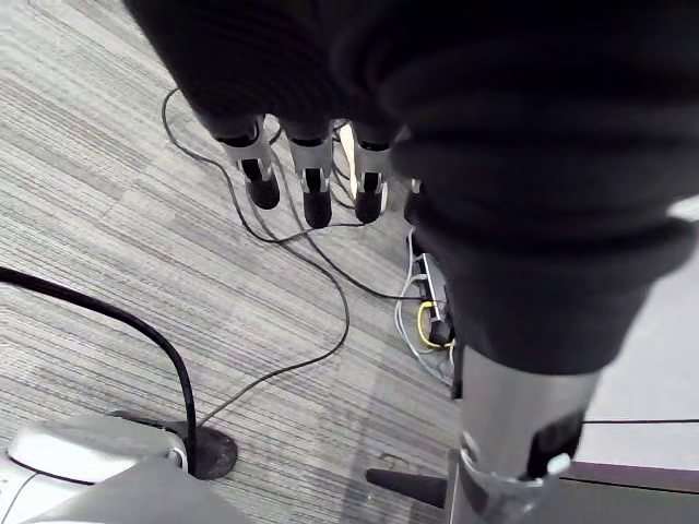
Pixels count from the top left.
How far from the camera would you say the point at <256, 143> is? Answer in mm. -> 117 mm.
Estimate the real-world distance between the point at <22, 419> and the point at <314, 439>. Answer in mm. -> 413 mm.
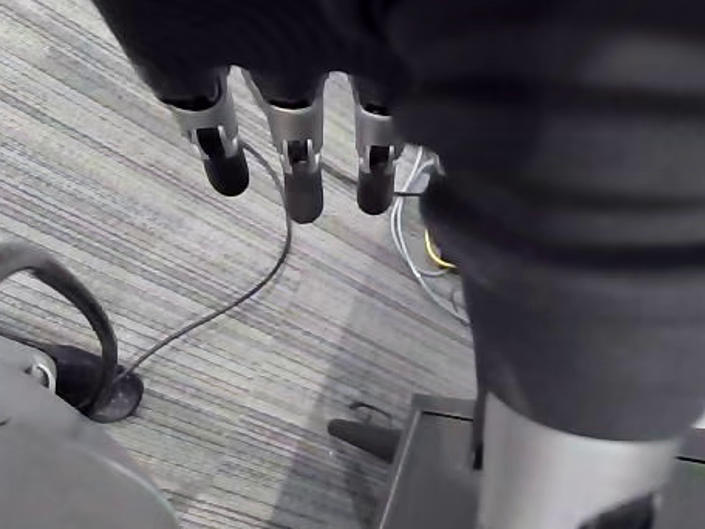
How far from the camera would you say the point at <218, 421> is? Answer in mm. -> 595 mm.
Estimate the real-world distance between the point at <348, 291> and the point at <124, 432>. Answer in mm. -> 338 mm.
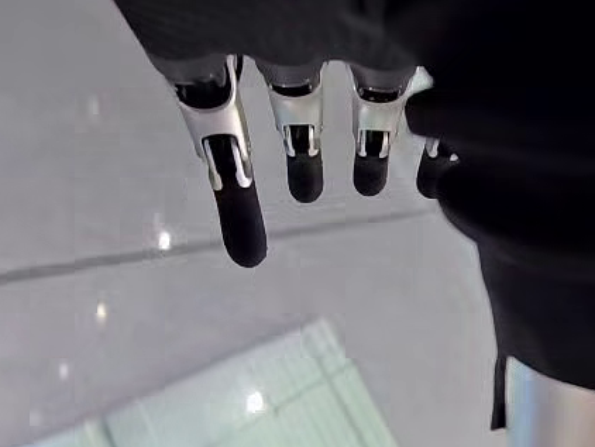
How far from the camera would you say the point at <130, 384> is? Answer in mm. -> 541 mm.
Estimate the real-world distance between the point at <130, 384> and the point at <3, 148>. Answer in mm. -> 362 mm.
